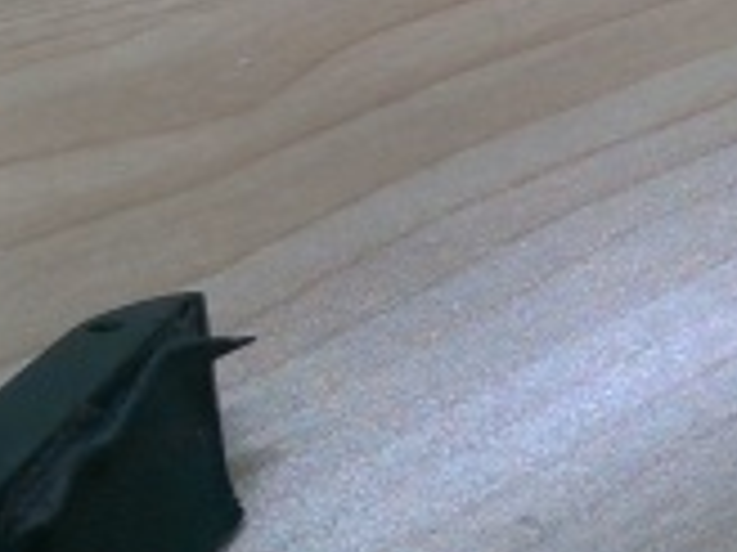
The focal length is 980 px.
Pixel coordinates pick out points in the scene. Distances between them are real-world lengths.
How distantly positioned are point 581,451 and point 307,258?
4.1 cm

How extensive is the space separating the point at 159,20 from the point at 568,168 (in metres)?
0.06

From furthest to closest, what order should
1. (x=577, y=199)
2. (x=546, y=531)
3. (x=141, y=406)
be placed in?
(x=577, y=199), (x=546, y=531), (x=141, y=406)

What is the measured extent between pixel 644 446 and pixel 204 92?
0.07 m

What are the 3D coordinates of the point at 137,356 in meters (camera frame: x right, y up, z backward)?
(-0.018, -0.007, -0.082)

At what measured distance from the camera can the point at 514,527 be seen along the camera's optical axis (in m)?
0.11

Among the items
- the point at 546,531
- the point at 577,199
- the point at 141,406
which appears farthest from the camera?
the point at 577,199

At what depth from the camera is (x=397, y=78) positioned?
0.453 feet

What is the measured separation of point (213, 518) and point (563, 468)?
0.04m

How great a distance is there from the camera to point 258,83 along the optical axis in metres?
0.14

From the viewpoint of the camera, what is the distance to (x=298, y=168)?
0.425ft

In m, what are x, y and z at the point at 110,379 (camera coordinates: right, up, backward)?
(-0.019, -0.008, -0.079)

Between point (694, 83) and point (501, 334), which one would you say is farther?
point (694, 83)

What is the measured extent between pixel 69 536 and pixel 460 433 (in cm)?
5.1

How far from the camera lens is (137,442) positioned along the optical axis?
0.258 ft

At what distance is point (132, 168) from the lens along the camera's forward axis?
0.13 metres

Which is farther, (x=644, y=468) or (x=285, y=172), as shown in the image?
(x=285, y=172)

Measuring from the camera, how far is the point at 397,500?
0.352 ft

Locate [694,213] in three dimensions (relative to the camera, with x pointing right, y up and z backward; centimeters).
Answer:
(4.4, 0.9, -12.8)

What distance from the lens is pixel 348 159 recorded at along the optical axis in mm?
131

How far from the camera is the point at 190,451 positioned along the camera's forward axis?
87mm

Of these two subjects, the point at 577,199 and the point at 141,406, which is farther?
the point at 577,199
